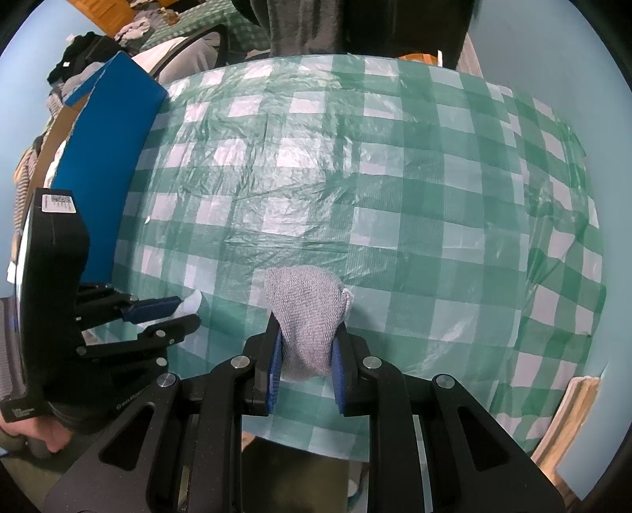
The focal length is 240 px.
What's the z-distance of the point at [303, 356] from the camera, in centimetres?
Roughly 10.0 centimetres.
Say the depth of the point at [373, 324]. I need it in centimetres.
Somewhere near 16.5 centimetres.
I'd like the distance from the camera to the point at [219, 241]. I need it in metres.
Maybe 0.201 metres.
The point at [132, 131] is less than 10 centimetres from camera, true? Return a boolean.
False
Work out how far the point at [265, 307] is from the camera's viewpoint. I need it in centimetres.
The point at [265, 307] sits about 18.5 centimetres away.
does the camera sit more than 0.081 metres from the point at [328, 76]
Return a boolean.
True
